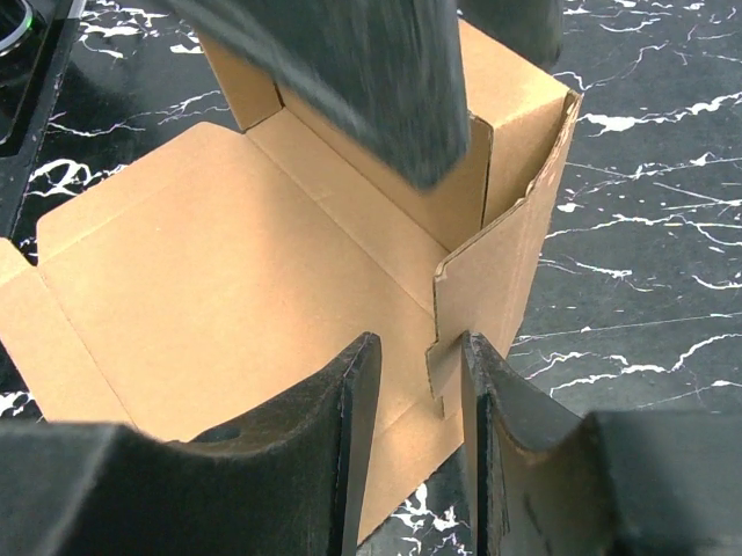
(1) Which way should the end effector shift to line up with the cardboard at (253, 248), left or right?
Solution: left
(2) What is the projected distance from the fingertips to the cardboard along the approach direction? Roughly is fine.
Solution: around 101 mm
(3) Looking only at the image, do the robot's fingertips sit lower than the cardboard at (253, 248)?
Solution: yes
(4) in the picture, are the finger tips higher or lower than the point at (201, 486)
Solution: higher
